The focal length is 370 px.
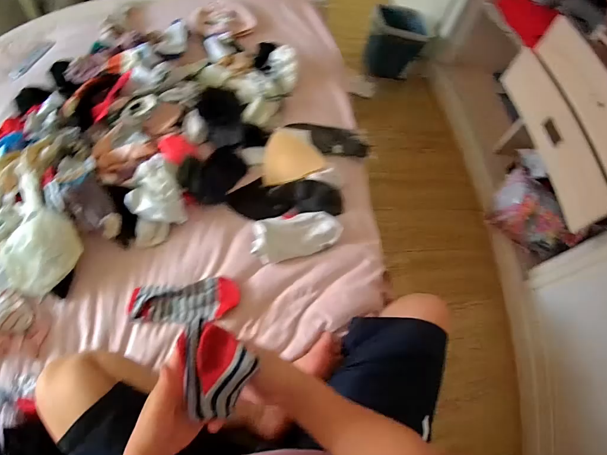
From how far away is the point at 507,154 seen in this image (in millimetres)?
1169

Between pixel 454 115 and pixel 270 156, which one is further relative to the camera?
pixel 454 115

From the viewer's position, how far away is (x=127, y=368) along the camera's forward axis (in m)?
0.440

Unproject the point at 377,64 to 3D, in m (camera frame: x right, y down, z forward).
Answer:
(0.305, -0.663, 1.348)

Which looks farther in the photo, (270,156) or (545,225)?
(545,225)

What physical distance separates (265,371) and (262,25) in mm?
867

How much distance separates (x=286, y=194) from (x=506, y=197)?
0.705m

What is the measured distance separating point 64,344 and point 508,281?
1.180 m

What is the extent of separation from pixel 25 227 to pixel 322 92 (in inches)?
26.98

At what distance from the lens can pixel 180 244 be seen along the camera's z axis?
64.2 cm

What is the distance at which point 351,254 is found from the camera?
0.666 m

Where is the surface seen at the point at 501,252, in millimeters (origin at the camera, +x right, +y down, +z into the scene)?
(638, 57, 1046)

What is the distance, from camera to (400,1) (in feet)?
5.338

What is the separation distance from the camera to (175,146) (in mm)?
648

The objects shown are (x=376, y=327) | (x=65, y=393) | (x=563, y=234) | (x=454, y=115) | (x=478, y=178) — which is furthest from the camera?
(x=454, y=115)

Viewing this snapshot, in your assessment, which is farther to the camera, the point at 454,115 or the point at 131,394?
the point at 454,115

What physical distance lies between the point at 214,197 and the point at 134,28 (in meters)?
0.613

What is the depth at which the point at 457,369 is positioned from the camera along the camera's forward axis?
3.135ft

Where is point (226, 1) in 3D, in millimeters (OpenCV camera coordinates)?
(-204, -671, 901)

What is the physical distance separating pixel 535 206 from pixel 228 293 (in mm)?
912

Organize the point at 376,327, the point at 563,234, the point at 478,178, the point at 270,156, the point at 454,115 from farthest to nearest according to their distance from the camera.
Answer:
the point at 454,115, the point at 478,178, the point at 563,234, the point at 270,156, the point at 376,327

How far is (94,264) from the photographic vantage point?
602 millimetres

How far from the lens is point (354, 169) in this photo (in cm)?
76.6
